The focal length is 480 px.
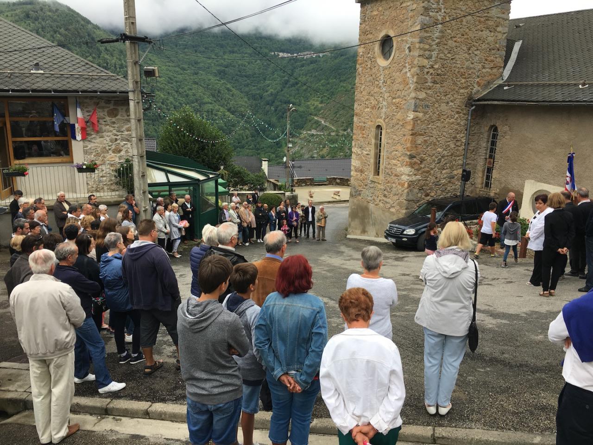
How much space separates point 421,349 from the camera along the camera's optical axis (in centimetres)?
564

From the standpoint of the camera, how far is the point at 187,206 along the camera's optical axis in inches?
523

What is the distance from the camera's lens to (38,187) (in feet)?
43.0

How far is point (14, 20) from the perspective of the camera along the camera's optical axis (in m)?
43.3

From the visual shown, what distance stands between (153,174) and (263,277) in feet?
34.3

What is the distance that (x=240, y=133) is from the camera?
55469 millimetres

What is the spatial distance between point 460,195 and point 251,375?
1572 centimetres

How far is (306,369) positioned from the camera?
10.6 ft

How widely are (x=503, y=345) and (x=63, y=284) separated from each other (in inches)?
192

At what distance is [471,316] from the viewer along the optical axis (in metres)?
4.12

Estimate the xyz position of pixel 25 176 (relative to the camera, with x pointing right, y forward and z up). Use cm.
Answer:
(-719, 1273, 122)

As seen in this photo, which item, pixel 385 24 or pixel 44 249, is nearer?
pixel 44 249

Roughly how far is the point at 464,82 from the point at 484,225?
7665 mm

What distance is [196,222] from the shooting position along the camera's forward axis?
554 inches

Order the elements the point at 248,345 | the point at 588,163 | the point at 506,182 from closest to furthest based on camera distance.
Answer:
the point at 248,345 → the point at 588,163 → the point at 506,182

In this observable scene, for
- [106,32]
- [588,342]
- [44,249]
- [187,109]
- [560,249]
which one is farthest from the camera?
[106,32]

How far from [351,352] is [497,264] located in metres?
9.29

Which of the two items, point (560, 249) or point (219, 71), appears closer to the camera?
point (560, 249)

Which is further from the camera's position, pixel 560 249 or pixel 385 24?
pixel 385 24

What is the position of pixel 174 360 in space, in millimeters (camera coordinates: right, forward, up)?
(-1414, 5562, -1602)

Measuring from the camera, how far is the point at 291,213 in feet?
54.1

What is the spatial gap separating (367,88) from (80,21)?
1747 inches

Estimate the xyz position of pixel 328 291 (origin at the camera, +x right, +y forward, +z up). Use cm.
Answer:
(58, 882, -127)
